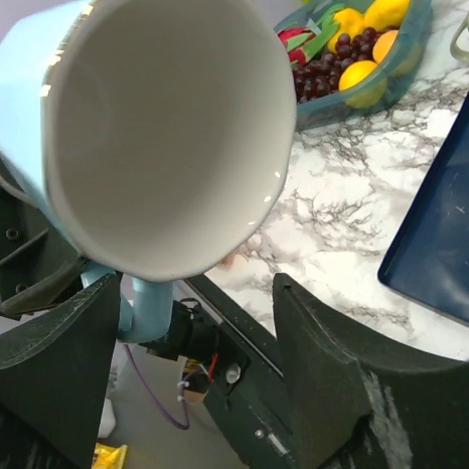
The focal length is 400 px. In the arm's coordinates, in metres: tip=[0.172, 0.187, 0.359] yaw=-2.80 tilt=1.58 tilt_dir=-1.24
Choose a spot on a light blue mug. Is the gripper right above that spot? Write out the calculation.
Light blue mug: pixel (185, 164)
Spot straight below the gripper: right of the picture
Offset right in the picture ~ 0.029 m (measured in the arm's xy plane; from this camera angle, the point appears left of the landing spot)
Offset up in the picture ~ 0.019 m
Picture right, in the arm's axes = (cos(yaw), sin(yaw)) = (cos(-2.80), sin(-2.80)) = (-0.942, -0.335)
Picture up, in the arm's axes = (-sin(yaw), cos(yaw)) = (0.335, -0.942)
Move = offset right * picture right + offset up * picture up = 0.029 * (-0.942, -0.335) + 0.019 * (0.335, -0.942) = (-0.021, -0.028) m
Goal = tip + move = (0.172, 0.187) + (-0.021, -0.028) = (0.151, 0.159) m
Length of the move = sqrt((-0.021)**2 + (-0.028)**2) = 0.035 m
Lined up (within 0.02 m)? 0.035 >= 0.02, so no
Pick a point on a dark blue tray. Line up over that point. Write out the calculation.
Dark blue tray: pixel (458, 257)
Spot straight below the gripper: right of the picture
Offset right in the picture ~ 0.012 m (measured in the arm's xy plane; from this camera angle, the point appears left of the landing spot)
Offset up in the picture ~ 0.167 m
Picture right, in the arm's axes = (cos(yaw), sin(yaw)) = (cos(-2.80), sin(-2.80)) = (-0.942, -0.335)
Picture up, in the arm's axes = (-sin(yaw), cos(yaw)) = (0.335, -0.942)
Move = offset right * picture right + offset up * picture up = 0.012 * (-0.942, -0.335) + 0.167 * (0.335, -0.942) = (0.045, -0.161) m
Goal = tip + move = (0.172, 0.187) + (0.045, -0.161) = (0.217, 0.026) m
Length of the move = sqrt(0.045**2 + (-0.161)**2) = 0.167 m
Lined up before moving (within 0.02 m)? 0.167 >= 0.02, so no
